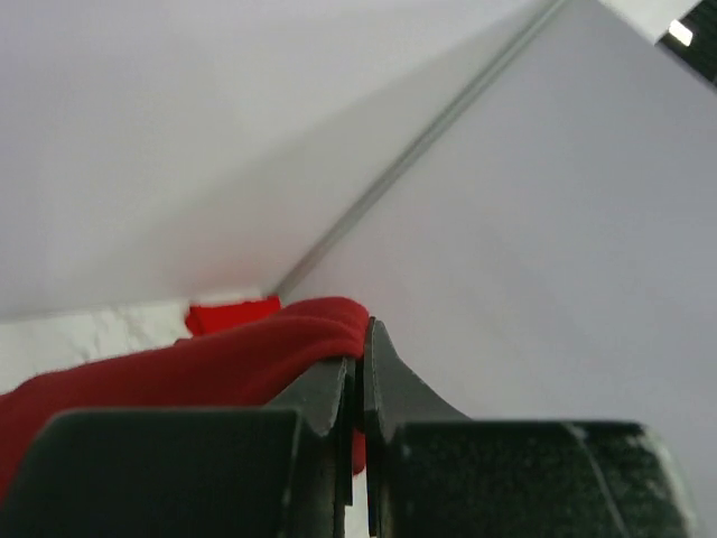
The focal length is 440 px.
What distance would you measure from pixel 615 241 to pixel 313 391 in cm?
84.3

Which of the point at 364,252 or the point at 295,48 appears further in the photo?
the point at 364,252

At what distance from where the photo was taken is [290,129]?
684 mm

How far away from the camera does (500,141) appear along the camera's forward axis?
87.3cm

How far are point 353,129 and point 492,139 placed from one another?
29.4 centimetres

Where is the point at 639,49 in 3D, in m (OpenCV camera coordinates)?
(0.476, -0.383, 0.754)

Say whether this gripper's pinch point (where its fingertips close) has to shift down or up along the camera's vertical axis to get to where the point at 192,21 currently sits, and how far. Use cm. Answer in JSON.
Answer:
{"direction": "up", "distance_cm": 28.1}

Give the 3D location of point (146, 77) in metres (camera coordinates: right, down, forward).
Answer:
(-0.241, -0.212, 0.478)

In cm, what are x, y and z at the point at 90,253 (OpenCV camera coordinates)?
(-40.6, -2.5, 64.3)

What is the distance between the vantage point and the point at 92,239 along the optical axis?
2.043 ft

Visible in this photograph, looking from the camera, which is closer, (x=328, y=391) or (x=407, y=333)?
(x=328, y=391)

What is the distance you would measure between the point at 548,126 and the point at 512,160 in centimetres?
8.9

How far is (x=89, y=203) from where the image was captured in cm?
56.7

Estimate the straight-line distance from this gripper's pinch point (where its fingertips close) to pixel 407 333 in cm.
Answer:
84.9

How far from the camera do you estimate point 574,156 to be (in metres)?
0.810

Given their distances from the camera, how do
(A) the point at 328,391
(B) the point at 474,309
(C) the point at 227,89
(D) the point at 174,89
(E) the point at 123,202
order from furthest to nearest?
(B) the point at 474,309 → (E) the point at 123,202 → (C) the point at 227,89 → (D) the point at 174,89 → (A) the point at 328,391

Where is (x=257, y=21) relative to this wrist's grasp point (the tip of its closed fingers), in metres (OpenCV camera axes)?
(-0.123, -0.306, 0.354)

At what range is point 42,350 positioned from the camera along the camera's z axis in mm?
653

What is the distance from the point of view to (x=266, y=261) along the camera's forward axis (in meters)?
0.994

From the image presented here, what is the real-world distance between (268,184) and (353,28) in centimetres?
29.0

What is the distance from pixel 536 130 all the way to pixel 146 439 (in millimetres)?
923

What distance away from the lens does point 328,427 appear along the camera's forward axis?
0.040 meters

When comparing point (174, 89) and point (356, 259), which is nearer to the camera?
point (174, 89)

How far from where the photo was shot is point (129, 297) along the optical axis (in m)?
0.787

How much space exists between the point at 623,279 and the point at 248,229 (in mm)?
695

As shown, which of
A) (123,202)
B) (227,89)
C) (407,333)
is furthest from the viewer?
(407,333)

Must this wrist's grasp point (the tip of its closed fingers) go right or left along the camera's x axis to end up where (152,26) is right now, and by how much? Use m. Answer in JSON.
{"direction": "left", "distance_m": 0.213}
